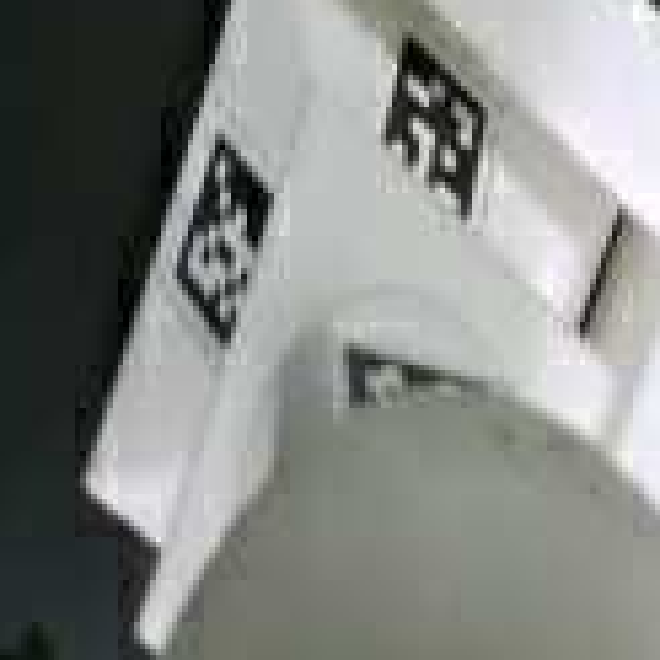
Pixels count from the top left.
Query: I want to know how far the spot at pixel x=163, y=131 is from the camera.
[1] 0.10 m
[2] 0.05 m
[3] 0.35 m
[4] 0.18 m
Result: 4
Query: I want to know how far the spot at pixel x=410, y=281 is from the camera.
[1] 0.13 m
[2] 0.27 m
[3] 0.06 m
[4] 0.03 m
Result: 1
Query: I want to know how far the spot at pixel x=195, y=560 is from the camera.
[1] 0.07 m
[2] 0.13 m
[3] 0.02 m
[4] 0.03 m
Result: 2
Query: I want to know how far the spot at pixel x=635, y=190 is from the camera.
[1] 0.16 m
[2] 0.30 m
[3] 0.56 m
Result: 1
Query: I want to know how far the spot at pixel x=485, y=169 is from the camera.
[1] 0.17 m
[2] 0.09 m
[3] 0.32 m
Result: 1
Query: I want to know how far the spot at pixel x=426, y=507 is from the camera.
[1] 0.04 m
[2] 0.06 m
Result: 2
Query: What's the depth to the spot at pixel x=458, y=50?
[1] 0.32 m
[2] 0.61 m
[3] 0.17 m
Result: 3
